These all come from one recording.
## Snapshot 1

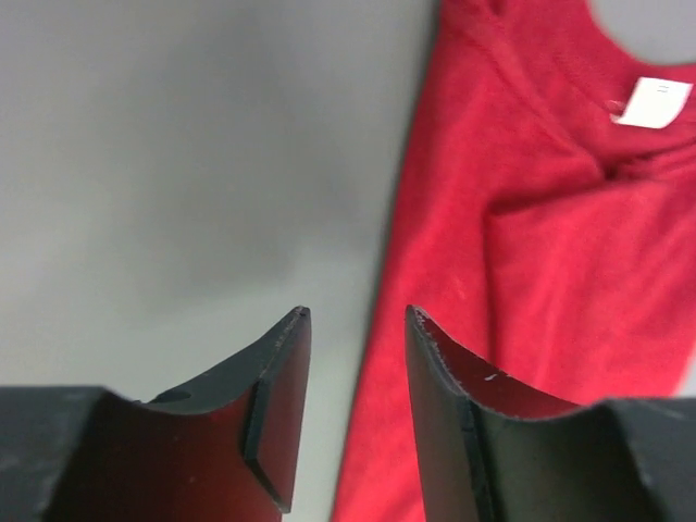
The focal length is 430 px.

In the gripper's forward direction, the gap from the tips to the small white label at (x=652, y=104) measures 0.100 metres.
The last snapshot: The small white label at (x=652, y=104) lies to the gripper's right.
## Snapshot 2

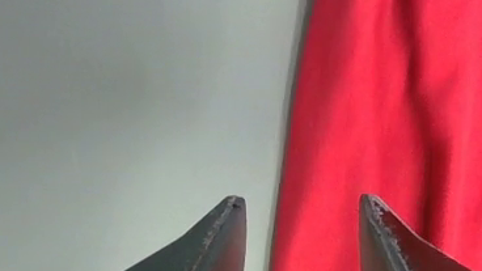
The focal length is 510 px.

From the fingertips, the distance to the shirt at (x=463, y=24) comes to 0.134 metres.
